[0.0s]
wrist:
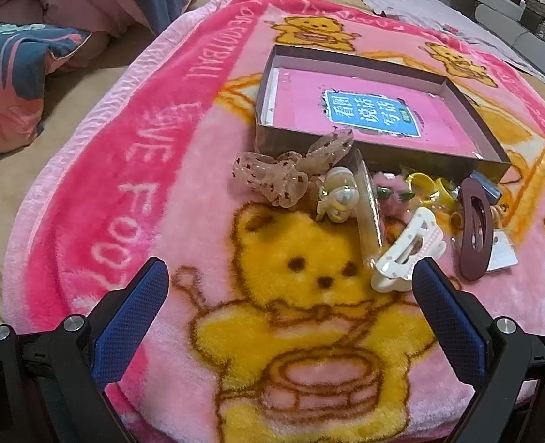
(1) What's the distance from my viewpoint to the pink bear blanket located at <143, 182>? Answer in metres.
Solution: 0.260
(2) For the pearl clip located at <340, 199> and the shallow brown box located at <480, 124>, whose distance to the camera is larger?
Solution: shallow brown box
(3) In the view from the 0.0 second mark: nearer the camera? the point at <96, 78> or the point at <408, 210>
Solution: point at <408, 210>
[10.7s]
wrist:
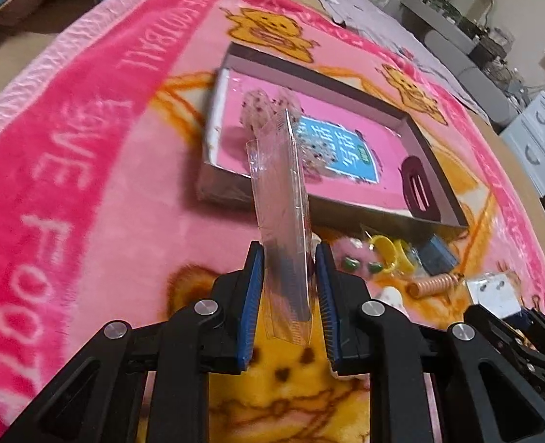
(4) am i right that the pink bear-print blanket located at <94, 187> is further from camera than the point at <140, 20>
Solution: Nope
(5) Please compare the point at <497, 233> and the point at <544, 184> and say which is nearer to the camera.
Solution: point at <497, 233>
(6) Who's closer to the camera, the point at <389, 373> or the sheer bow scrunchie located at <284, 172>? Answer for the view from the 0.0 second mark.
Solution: point at <389, 373>
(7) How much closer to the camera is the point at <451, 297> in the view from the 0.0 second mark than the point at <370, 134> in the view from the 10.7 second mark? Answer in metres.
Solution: 0.314
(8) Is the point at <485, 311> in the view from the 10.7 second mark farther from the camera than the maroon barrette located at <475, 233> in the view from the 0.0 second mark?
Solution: Nope
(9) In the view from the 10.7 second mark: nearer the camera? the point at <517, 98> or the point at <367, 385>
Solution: point at <367, 385>
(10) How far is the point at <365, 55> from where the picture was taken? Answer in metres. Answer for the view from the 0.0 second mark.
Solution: 0.477
